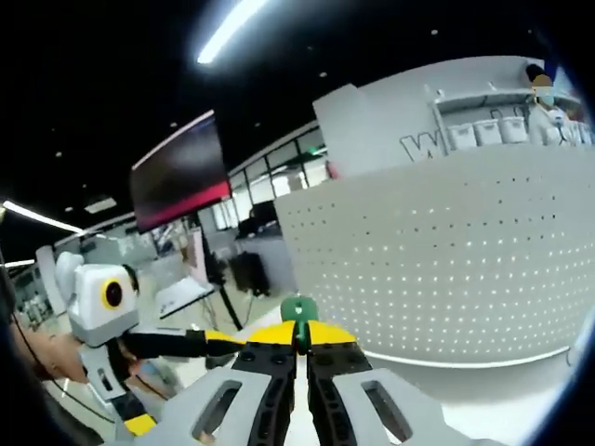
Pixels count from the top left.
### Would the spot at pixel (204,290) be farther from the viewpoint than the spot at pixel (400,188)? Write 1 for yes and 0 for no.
1

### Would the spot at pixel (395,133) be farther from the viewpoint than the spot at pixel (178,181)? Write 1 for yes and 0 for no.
1

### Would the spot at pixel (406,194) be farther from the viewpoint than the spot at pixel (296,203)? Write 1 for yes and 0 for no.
0

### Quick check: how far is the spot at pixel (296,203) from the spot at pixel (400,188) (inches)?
Measured in 3D, the distance from the spot at pixel (296,203) to the spot at pixel (400,188) is 7.6 inches.

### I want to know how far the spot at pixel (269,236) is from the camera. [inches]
The spot at pixel (269,236) appears at a camera distance of 102.5 inches.

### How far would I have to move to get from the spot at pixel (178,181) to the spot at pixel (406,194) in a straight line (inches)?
Taking depth into account, the spot at pixel (178,181) and the spot at pixel (406,194) are 29.1 inches apart.

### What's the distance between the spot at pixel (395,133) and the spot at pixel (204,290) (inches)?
Measured in 3D, the distance from the spot at pixel (395,133) to the spot at pixel (204,290) is 107.7 inches.

